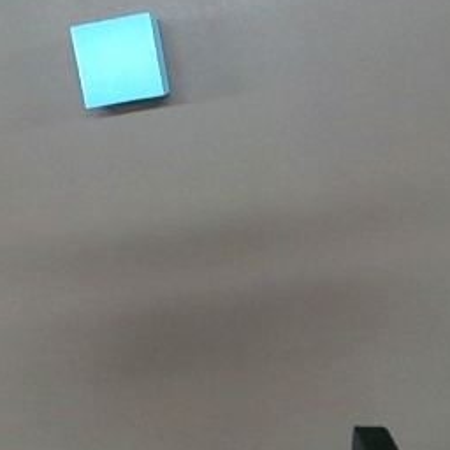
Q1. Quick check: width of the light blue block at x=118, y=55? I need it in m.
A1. ~0.066 m

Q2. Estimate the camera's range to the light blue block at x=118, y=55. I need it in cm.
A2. ~51.7 cm

